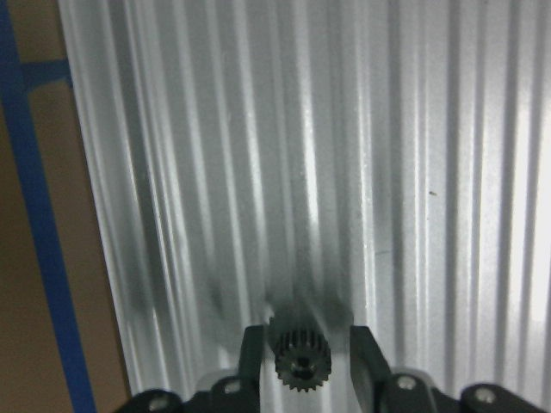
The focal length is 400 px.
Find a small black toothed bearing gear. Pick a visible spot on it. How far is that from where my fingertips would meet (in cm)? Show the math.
Where the fingertips would meet: pixel (306, 350), depth ≈ 16.0 cm
Small black toothed bearing gear: pixel (303, 352), depth ≈ 15.0 cm
Ahead = object depth − fingertip depth = 15.0 − 16.0 = -1.0 cm
Right of the fingertips ≈ -0.2 cm
Down from the fingertips ≈ -0.3 cm
Distance = √(ahead² + right² + down²) = √((-1.0)² + (-0.2)² + (-0.3)²) = 1.1 cm
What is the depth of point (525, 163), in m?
0.15
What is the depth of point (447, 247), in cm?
15.3
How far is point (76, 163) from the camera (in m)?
0.15
